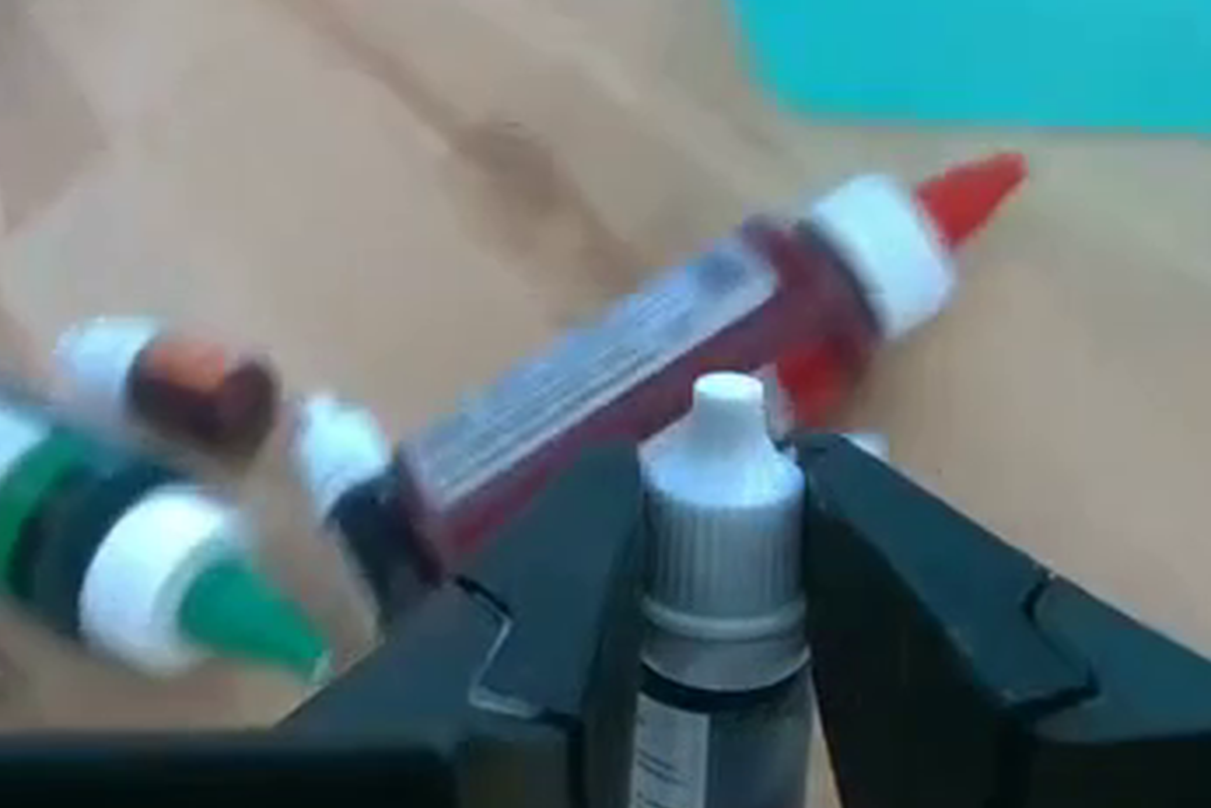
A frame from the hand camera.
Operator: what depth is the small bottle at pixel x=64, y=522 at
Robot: I'd estimate 0.188 metres.
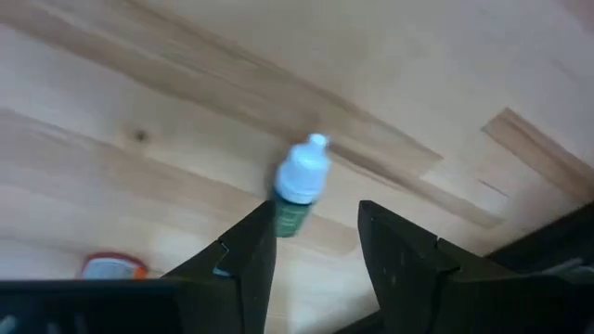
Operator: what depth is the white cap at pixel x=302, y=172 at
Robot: I'd estimate 0.116 metres.
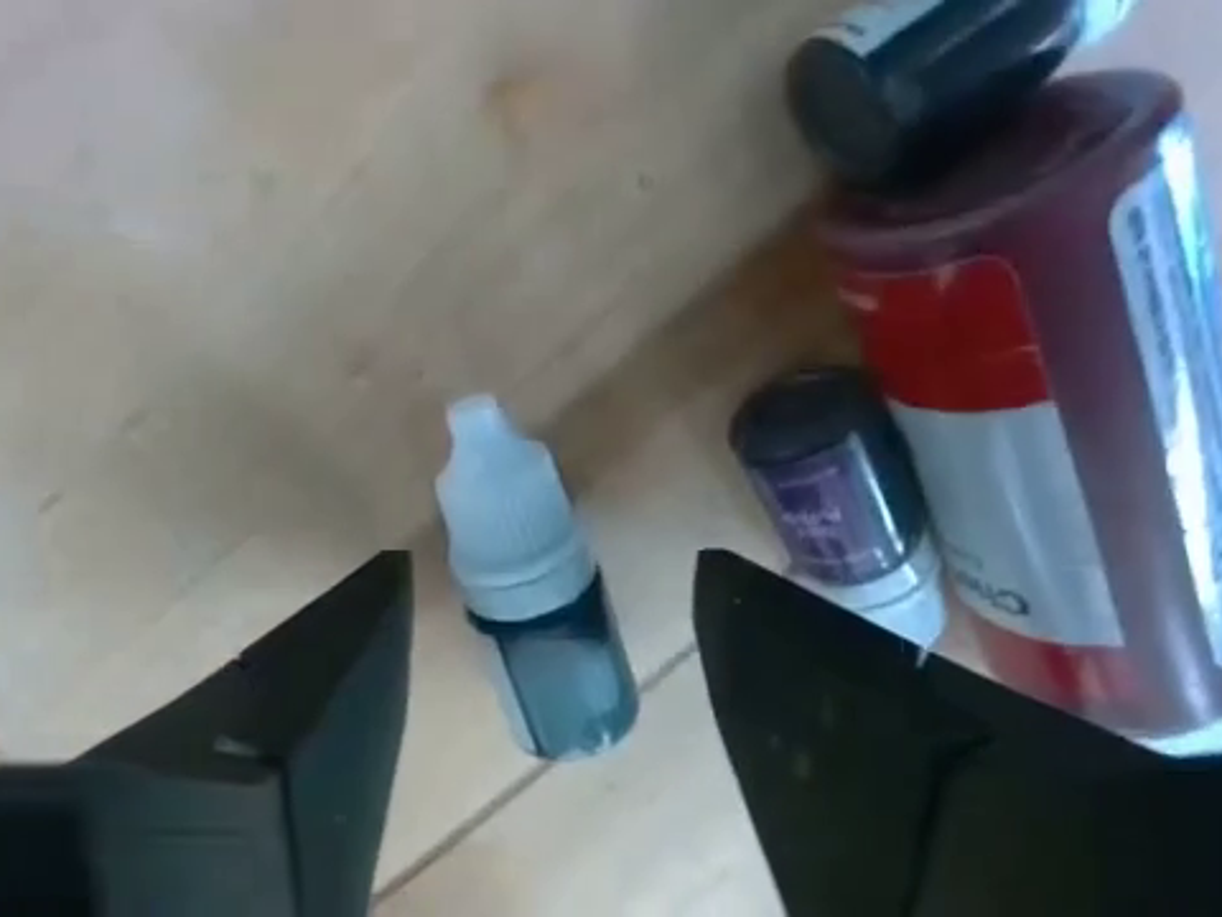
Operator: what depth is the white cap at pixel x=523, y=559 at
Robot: I'd estimate 0.100 metres.
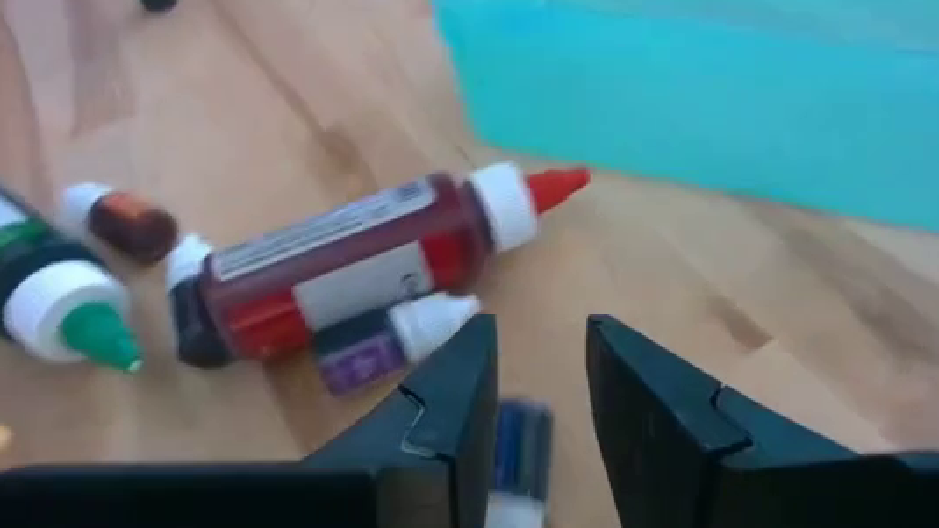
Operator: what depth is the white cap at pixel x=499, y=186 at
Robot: I'd estimate 0.177 metres.
